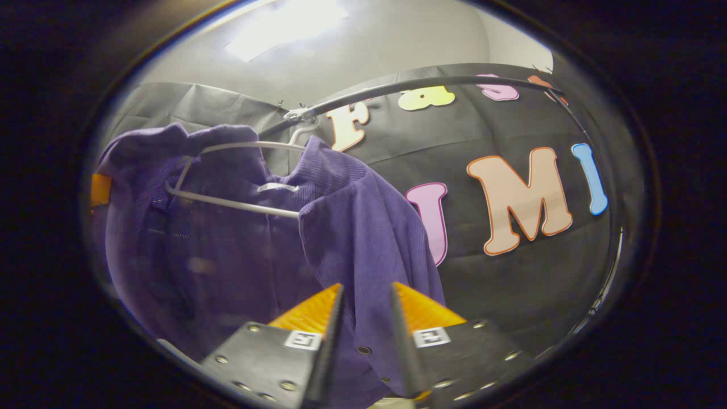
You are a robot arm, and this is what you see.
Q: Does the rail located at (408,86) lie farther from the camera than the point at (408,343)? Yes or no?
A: yes
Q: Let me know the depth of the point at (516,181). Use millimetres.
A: 355 mm
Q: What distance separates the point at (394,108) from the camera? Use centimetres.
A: 61.3 cm
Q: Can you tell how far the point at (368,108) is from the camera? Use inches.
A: 26.4 in
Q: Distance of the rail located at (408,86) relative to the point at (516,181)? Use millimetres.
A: 399 mm
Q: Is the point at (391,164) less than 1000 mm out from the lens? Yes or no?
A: yes
